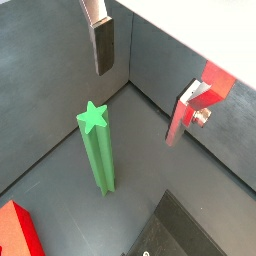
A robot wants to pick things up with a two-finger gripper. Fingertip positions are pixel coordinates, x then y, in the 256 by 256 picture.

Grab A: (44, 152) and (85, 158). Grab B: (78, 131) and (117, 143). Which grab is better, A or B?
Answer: B

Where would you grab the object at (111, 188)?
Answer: [[74, 146], [119, 130]]

